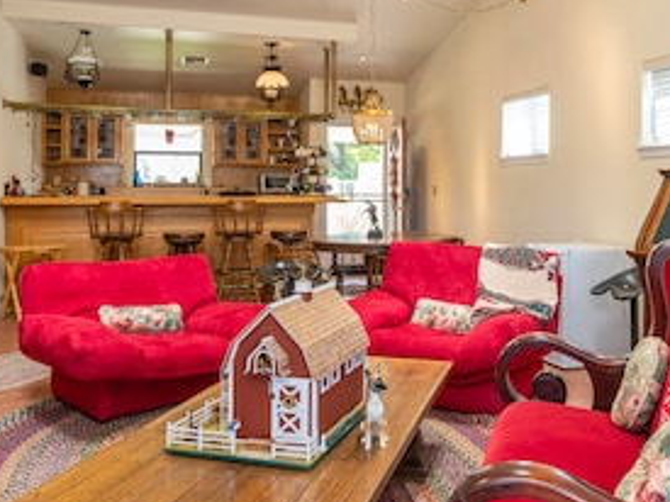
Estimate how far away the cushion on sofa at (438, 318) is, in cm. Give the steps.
Opposite edges: (412, 310), (473, 321)
True size ≈ 34.6 cm
Apparent size = √((473 − 412)² + (321 − 310)²) = 62 px
Focal length ≈ 690 px
Depth = focal length × true size ÷ apparent size = 690 × 34.6 ÷ 62 = 385.1 cm
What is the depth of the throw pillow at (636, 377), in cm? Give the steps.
Opposite edges: (656, 336), (626, 430)
True size ≈ 29.3 cm
Apparent size = √((656 − 626)² + (430 − 336)²) = 99 px
Depth = focal length × true size ÷ apparent size = 690 × 29.3 ÷ 99 = 204.2 cm
